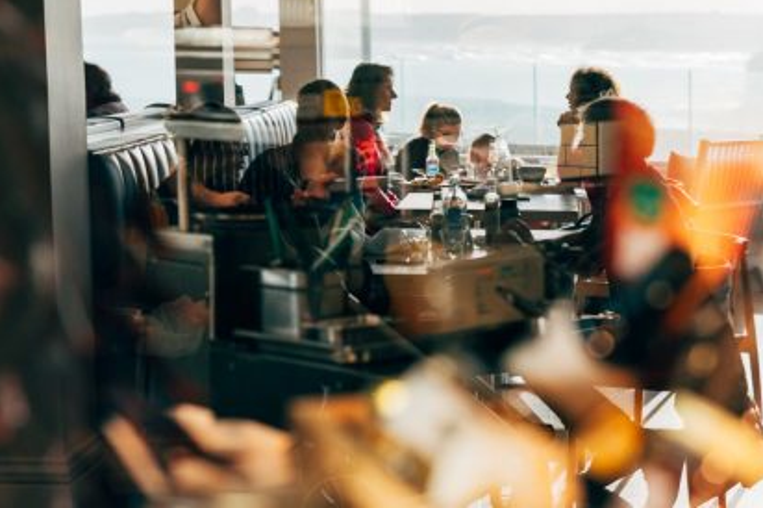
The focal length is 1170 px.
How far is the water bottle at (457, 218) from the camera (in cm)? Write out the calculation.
Edges: (454, 179), (456, 256)
Actual size: about 23.0 cm
Size in pixels = sqrt((456 - 454)^2 + (256 - 179)^2) = 77 px
Depth = focal length * actual size / size in pixels = 1170 * 23.0 / 77 = 349.5 cm
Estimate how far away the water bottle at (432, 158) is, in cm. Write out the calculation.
Edges: (432, 139), (432, 177)
Actual size: about 18.3 cm
Size in pixels = 177 - 139 = 38 px
Depth = focal length * actual size / size in pixels = 1170 * 18.3 / 38 = 563.4 cm
